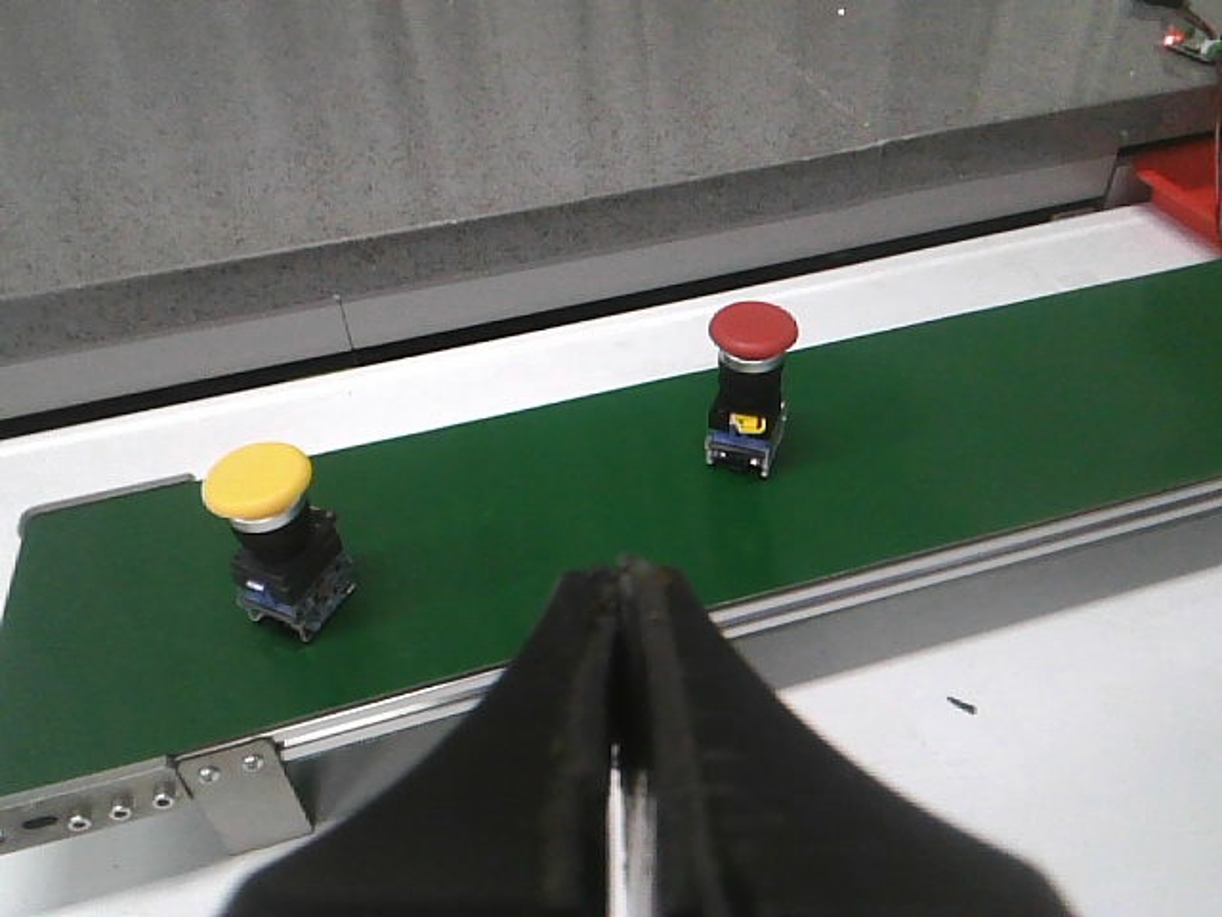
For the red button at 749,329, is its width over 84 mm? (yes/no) No
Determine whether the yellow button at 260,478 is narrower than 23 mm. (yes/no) No
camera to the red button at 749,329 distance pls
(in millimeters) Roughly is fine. Approx. 396 mm
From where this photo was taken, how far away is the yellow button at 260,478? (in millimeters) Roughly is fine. Approx. 339 mm
